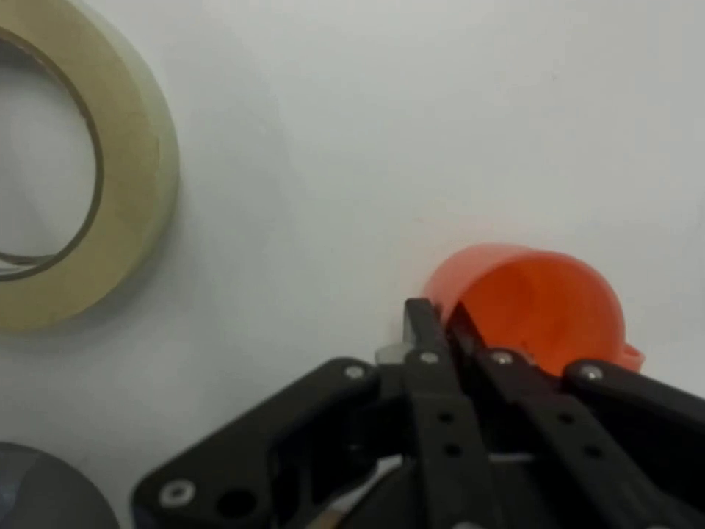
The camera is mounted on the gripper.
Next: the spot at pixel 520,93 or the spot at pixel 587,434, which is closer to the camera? The spot at pixel 587,434.
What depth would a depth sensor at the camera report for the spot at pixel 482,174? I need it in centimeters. About 20.2 cm.
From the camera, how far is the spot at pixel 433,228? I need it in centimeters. About 20.6 cm.
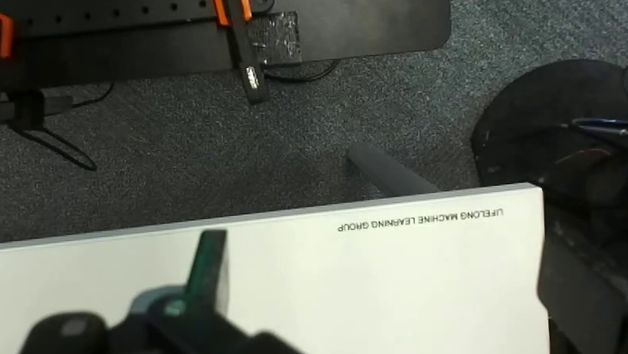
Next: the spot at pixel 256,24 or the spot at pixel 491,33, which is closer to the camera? The spot at pixel 256,24.
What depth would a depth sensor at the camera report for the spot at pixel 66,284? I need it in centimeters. About 55.0 cm.
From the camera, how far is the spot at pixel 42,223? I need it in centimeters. About 131.5 cm.
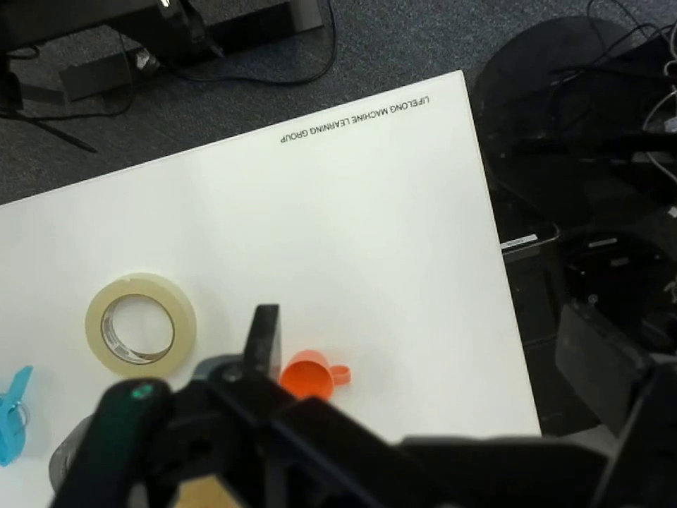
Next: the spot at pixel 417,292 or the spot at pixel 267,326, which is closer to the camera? The spot at pixel 267,326.
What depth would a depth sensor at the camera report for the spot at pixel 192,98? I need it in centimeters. About 127.8 cm.
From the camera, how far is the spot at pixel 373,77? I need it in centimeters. About 127.7 cm.
